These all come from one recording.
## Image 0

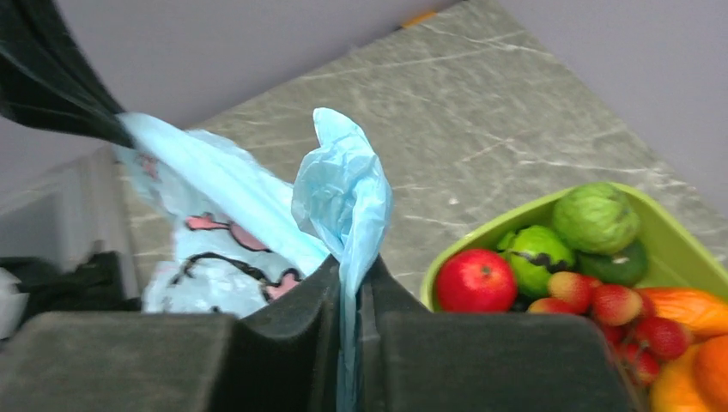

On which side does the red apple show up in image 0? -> right
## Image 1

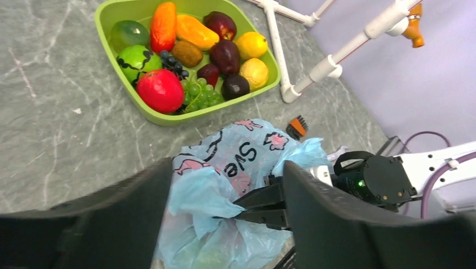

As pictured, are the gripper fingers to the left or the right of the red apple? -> right
